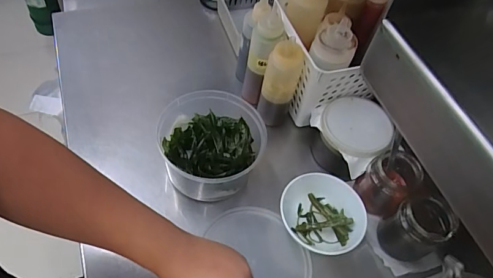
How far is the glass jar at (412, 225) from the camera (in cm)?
48.1
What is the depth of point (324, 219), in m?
0.485
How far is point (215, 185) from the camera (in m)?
0.494
